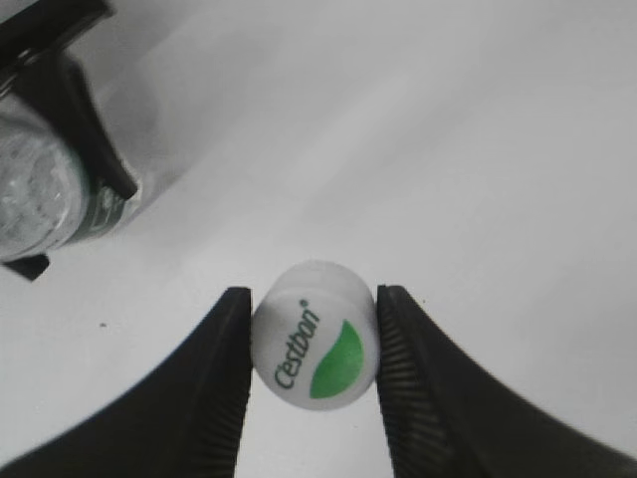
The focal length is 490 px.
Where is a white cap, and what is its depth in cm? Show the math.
Location: (315, 329)
Endpoints: (315, 261), (315, 409)
Span in the image = 409 - 261 = 148 px
Actual span ~ 3.4 cm
Depth = focal length * actual span / span in the image = 490 * 3.4 / 148 = 11.3 cm
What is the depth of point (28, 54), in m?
0.205
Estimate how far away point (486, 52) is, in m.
0.304
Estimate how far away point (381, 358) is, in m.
0.109
